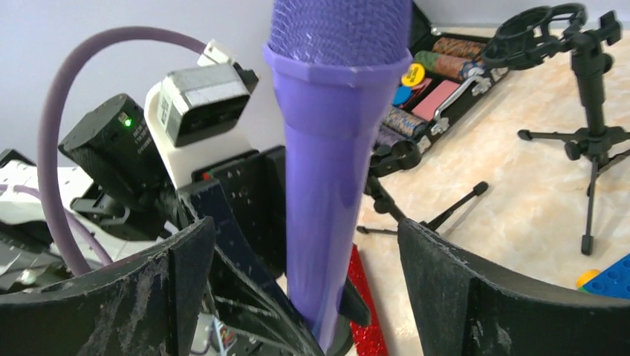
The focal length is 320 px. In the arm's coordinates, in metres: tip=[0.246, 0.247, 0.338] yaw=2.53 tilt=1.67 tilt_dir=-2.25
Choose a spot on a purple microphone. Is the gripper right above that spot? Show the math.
Purple microphone: at (337, 55)
Going straight down, the gripper lands at: (306, 224)
Gap right in the image ≈ 0.054 m
Gap up in the image ≈ -0.001 m
Image right, in the arm's axes = (cos(yaw), sin(yaw)) = (cos(2.53), sin(2.53)) = (-0.819, 0.574)
Image up, in the arm's axes = (-sin(yaw), cos(yaw)) = (-0.574, -0.819)
Move = gap right × image right + gap up × image up = 0.054 × (-0.819, 0.574) + (-0.001) × (-0.574, -0.819) = (-0.044, 0.032) m
Target = tip + move = (0.246, 0.247) + (-0.044, 0.032) = (0.202, 0.279) m
Length of the move = √((-0.044)² + 0.032²) = 0.054 m
Lined up (within 0.02 m)? 0.054 ≥ 0.02, so no
